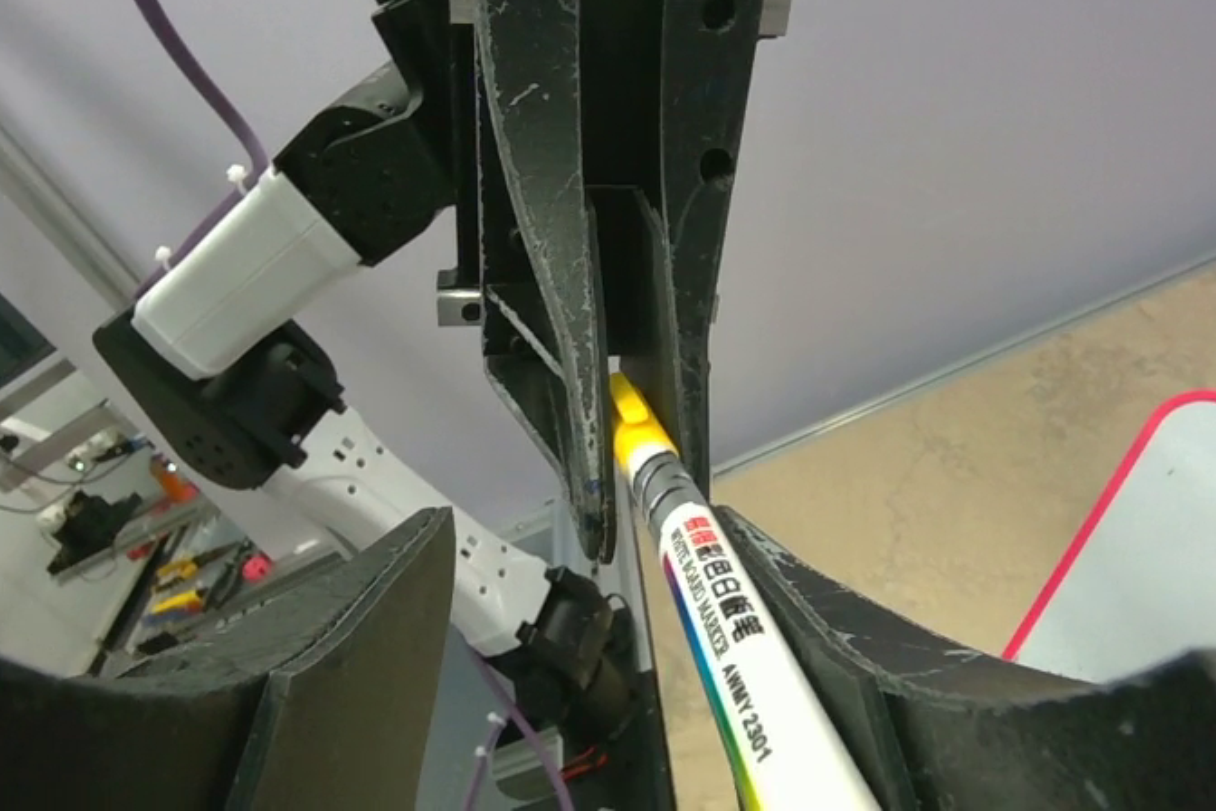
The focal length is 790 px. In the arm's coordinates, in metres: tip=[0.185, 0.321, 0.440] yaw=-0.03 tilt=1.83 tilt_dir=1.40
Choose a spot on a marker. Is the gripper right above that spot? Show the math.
Marker: at (789, 757)
Where the gripper would land: (593, 558)
Error right in the picture: about 0.032 m
Error up in the picture: about -0.068 m
Picture right, in the arm's axes = (cos(yaw), sin(yaw)) = (cos(-0.03), sin(-0.03)) = (1.000, -0.030)
Picture up, in the arm's axes = (-sin(yaw), cos(yaw)) = (0.030, 1.000)
Move = error right * picture right + error up * picture up = 0.032 * (1.000, -0.030) + (-0.068) * (0.030, 1.000) = (0.030, -0.069) m
Goal = tip + move = (0.185, 0.321) + (0.030, -0.069) = (0.215, 0.252) m
Length of the move = sqrt(0.030^2 + (-0.069)^2) = 0.075 m
Lined up (within 0.02 m)? 0.075 >= 0.02, so no
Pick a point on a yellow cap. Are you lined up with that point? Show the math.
Yellow cap: at (639, 431)
Where the gripper would land: (593, 558)
Error right in the picture: about 0.017 m
Error up in the picture: about 0.016 m
Picture right, in the arm's axes = (cos(yaw), sin(yaw)) = (cos(-0.03), sin(-0.03)) = (1.000, -0.030)
Picture up, in the arm's axes = (-sin(yaw), cos(yaw)) = (0.030, 1.000)
Move = error right * picture right + error up * picture up = 0.017 * (1.000, -0.030) + 0.016 * (0.030, 1.000) = (0.017, 0.015) m
Goal = tip + move = (0.185, 0.321) + (0.017, 0.015) = (0.202, 0.336) m
Length of the move = sqrt(0.017^2 + 0.015^2) = 0.023 m
Lined up (within 0.02 m)? 0.023 >= 0.02, so no
